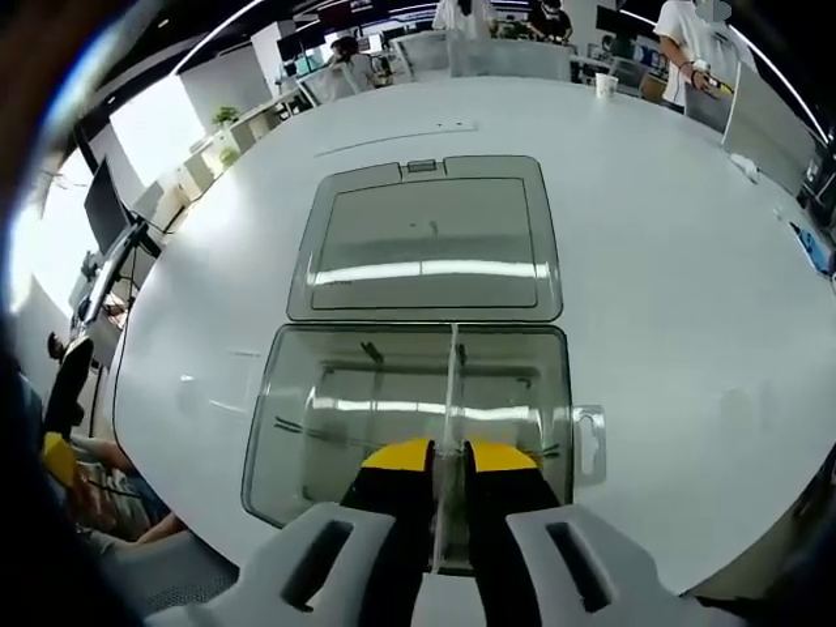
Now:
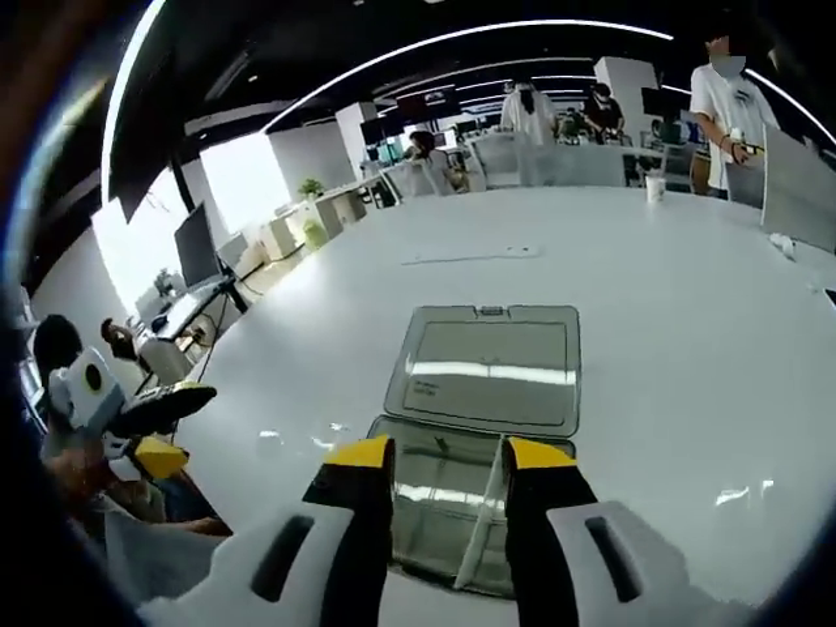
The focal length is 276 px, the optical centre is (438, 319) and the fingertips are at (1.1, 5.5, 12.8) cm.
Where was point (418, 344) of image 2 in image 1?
[326, 223]
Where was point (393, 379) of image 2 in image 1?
[296, 274]
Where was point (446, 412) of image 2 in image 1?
[370, 305]
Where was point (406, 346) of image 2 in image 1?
[311, 229]
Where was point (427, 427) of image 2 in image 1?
[348, 330]
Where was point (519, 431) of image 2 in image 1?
[477, 319]
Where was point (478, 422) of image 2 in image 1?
[418, 312]
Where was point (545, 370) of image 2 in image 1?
[502, 236]
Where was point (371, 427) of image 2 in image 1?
[274, 341]
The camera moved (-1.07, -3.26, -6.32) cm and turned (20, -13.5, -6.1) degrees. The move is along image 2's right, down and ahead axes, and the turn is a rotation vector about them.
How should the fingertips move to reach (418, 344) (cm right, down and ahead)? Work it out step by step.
Match in image 1: (326, 223)
Lens distortion: too large to triangulate
Depth by eye: about 27.2 cm
Right of the camera = (x - centre x) * depth / focal length = (418 - 438) * 27.2 / 276 = -2.0 cm
Down from the camera = (y - centre y) * depth / focal length = (344 - 319) * 27.2 / 276 = 2.5 cm
From the fingertips = (right, down, depth) - fingertips = (-2.0, 2.5, 27.2) - (1.1, 5.5, 12.8) = (-3.1, -3.0, 14.4) cm
Would the fingertips close on that exact spot? no
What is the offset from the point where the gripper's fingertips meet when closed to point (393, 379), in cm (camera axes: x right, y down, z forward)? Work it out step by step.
Match in image 1: (296, 274)
Lens distortion: too large to triangulate
Depth by eye: about 25.6 cm
Right of the camera: about -4.3 cm
Down from the camera: about 5.7 cm
From the fingertips = (right, down, depth) - fingertips = (-4.3, 5.7, 25.6) - (1.1, 5.5, 12.8) = (-5.4, 0.2, 12.8) cm
Would the fingertips close on that exact spot? no
